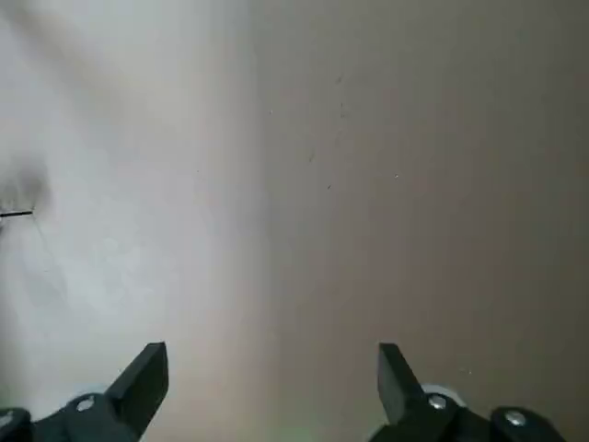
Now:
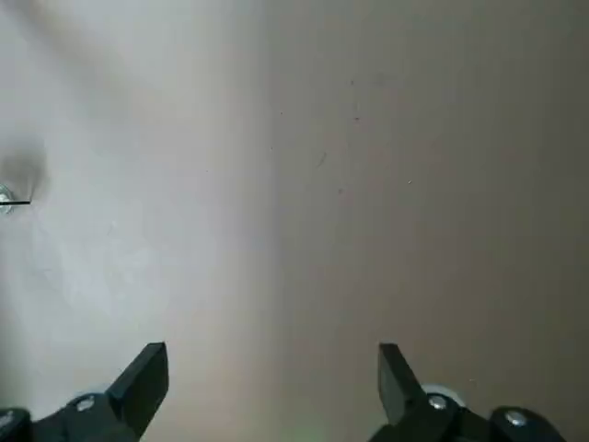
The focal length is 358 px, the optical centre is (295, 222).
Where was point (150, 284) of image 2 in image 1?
[146, 283]
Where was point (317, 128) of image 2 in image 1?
[305, 126]
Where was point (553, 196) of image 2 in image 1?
[537, 187]
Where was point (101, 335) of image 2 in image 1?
[99, 334]
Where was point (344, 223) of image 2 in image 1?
[334, 218]
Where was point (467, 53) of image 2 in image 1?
[449, 50]
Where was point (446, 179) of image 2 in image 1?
[433, 172]
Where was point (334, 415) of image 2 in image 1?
[329, 408]
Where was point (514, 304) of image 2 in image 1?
[503, 294]
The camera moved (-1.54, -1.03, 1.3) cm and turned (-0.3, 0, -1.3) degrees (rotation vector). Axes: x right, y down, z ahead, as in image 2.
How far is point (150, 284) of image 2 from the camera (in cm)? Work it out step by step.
Same point in image 1: (146, 283)
Lens distortion: small
Corrected for the turn = (146, 283) rotated by (0.3, 0, 1.3) degrees = (145, 278)
Shift in y = 278 - 284 = -6 px, too small to triangulate
Depth by eye ≈ 63.3 cm
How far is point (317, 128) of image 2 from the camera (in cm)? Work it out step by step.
Same point in image 1: (305, 126)
Lens distortion: small
Corrected for the turn = (305, 126) rotated by (0.3, 0, 1.3) degrees = (307, 124)
Shift in x = 307 - 317 = -10 px
Pixels from centre = 307 - 295 = 12 px
Depth = (focal length × move right - pixels from centre × move ahead) / shift = (358 × (-1.54) - 12 × 1.3) / (-10) = (-551.32 - 15.6) / (-10) = -566.92 / (-10) = 56.7 cm
